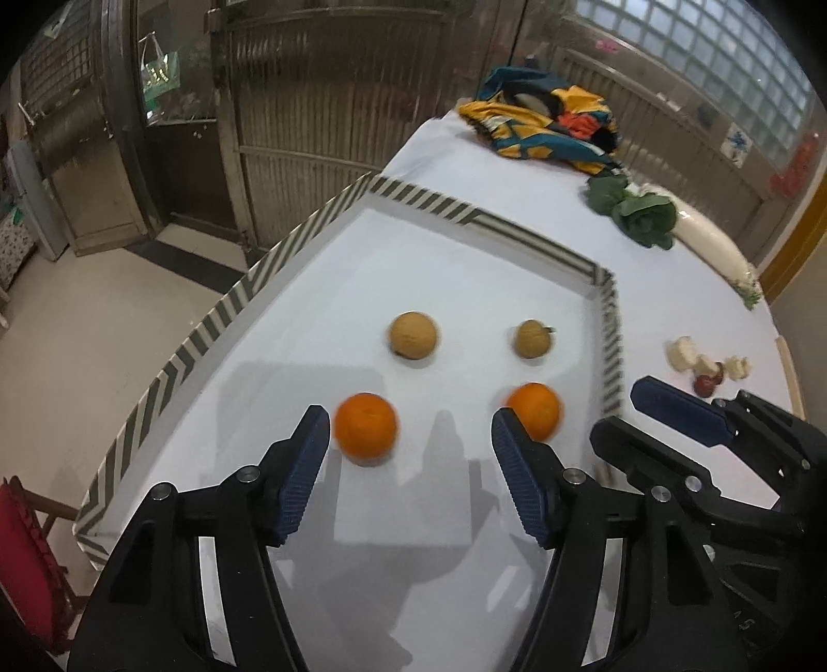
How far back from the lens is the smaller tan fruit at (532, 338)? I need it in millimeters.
186

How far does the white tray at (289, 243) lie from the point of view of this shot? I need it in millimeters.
189

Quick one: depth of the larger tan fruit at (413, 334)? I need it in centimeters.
17.3

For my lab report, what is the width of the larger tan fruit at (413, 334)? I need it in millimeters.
29

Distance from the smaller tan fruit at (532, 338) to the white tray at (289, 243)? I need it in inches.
6.5

